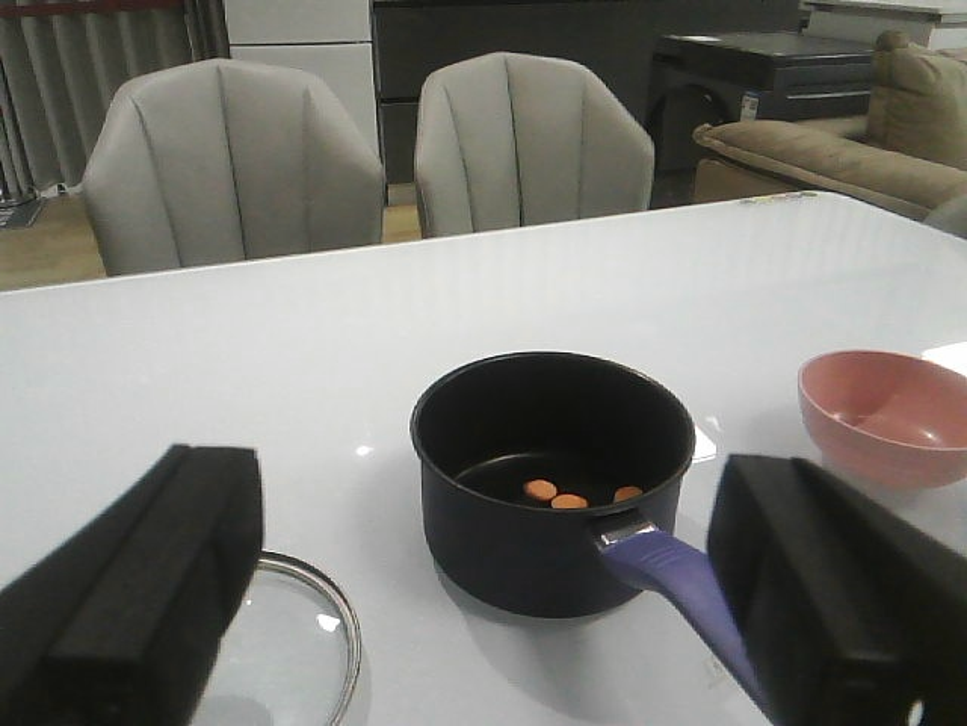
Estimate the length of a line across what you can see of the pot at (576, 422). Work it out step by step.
Actual span ≈ 13.7 cm
Edges: (445, 572), (674, 516)
Span in the image = √((674 − 445)² + (572 − 516)²) = 236 px
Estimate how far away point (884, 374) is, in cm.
57.5
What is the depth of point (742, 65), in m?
2.096
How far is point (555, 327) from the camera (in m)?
0.756
